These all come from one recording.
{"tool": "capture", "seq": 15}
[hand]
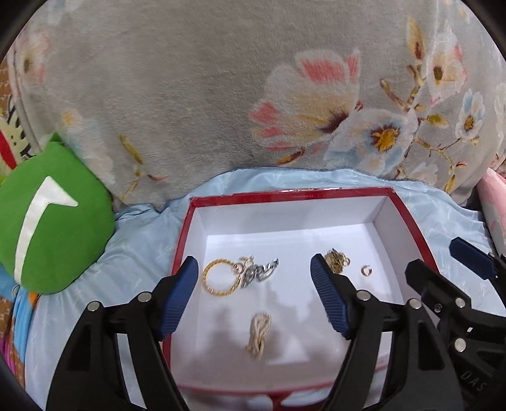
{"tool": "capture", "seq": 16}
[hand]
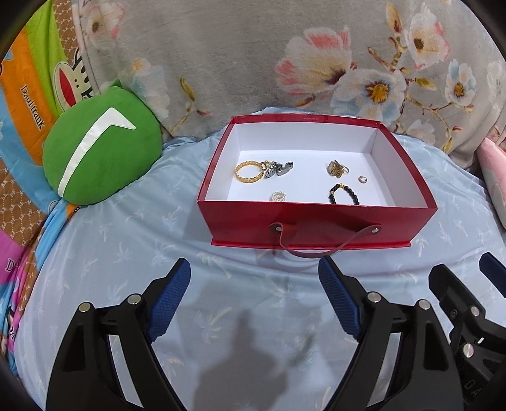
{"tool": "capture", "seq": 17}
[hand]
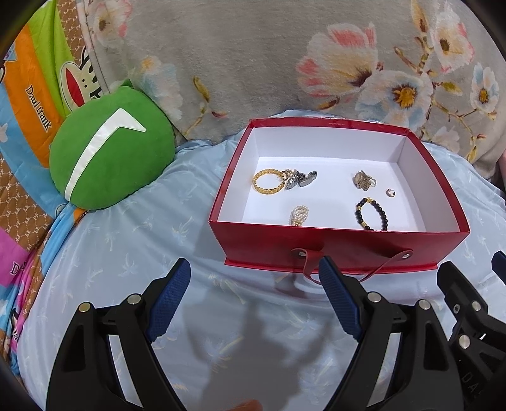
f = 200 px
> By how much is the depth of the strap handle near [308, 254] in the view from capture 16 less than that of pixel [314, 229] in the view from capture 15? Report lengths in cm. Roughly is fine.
9
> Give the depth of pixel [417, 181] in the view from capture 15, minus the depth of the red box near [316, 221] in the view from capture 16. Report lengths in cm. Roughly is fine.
17
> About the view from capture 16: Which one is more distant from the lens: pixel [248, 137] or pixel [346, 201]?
pixel [248, 137]
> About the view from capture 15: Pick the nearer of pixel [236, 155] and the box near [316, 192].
box near [316, 192]
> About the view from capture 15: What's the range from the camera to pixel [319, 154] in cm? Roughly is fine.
34
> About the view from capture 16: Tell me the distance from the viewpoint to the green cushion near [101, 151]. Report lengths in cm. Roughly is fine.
35
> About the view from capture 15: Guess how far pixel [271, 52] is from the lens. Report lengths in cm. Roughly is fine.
19
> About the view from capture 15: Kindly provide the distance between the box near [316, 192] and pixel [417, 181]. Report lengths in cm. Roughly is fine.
38
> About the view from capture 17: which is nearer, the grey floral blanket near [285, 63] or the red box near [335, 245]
red box
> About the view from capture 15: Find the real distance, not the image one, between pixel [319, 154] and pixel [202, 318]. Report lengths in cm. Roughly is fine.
33
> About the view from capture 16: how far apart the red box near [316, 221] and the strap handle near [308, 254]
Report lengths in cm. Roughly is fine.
5
